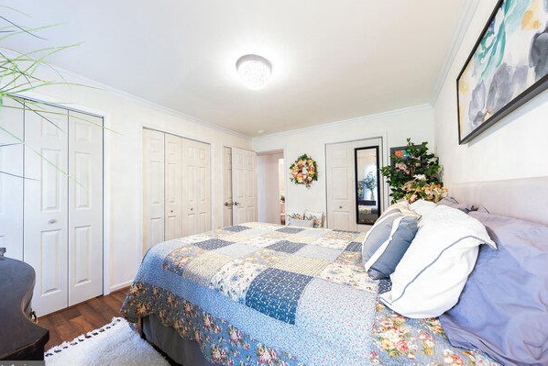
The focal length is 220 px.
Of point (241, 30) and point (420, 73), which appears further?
point (420, 73)

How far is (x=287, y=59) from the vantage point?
2.08m

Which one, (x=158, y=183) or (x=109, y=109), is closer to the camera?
(x=109, y=109)

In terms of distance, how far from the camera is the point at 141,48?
191cm

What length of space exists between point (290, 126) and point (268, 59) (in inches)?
81.2

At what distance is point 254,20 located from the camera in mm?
1633

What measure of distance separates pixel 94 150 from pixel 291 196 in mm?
3092

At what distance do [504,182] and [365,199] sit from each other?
105 inches

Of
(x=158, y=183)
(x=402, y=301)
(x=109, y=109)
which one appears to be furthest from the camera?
(x=158, y=183)

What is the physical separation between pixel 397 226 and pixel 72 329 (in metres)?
2.73

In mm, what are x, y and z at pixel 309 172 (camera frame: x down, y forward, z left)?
(-181, 4125, -650)

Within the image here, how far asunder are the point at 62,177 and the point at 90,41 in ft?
4.47

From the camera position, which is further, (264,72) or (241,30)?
(264,72)

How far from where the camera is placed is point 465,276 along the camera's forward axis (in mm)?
807

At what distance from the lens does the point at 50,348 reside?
171 cm

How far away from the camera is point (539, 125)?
945 millimetres

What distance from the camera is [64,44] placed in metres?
1.92

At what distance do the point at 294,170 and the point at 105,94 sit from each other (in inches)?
117

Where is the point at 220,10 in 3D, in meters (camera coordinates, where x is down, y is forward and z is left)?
(-1.17, 1.55, 0.36)

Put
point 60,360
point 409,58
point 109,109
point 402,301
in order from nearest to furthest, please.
point 402,301 < point 60,360 < point 409,58 < point 109,109

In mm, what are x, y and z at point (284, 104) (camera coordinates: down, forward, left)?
(-1077, 3092, -146)

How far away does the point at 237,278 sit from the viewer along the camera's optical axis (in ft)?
4.09

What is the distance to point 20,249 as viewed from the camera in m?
2.04
